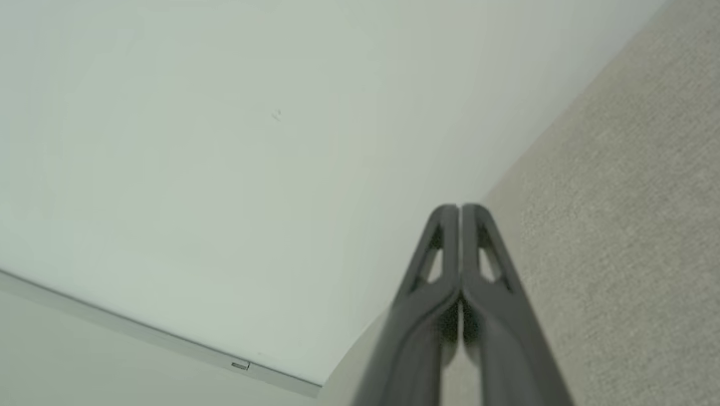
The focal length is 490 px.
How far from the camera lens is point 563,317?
0.893 feet

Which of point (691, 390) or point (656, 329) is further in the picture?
point (656, 329)

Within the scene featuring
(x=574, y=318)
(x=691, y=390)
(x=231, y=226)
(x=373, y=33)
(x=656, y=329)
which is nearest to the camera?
(x=691, y=390)

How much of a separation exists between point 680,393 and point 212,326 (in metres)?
1.019

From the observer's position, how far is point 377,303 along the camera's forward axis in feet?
3.058

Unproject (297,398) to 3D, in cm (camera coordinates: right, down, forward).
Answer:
(-14.3, 45.9, 119.5)

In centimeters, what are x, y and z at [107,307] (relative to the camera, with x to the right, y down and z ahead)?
(-52.2, 21.8, 112.6)

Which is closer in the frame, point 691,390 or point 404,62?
point 691,390

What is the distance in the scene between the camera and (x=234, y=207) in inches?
33.60

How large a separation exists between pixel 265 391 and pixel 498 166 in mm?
804

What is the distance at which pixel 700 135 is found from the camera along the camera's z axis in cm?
23.2

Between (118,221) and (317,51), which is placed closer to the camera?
(317,51)

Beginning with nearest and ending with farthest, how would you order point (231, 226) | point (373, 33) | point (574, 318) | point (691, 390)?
1. point (691, 390)
2. point (574, 318)
3. point (373, 33)
4. point (231, 226)

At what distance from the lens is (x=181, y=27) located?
0.672 m

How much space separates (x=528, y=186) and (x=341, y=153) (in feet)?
1.240

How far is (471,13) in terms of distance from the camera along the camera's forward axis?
567 millimetres

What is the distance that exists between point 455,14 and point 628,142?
345 mm

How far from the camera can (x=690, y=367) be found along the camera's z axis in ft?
0.596

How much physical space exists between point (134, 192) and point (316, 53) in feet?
1.403

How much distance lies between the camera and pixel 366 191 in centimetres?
76.9

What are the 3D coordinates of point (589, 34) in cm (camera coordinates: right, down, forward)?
(27.4, -20.5, 54.4)

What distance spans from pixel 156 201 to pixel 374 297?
407mm

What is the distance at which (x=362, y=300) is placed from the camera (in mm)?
936
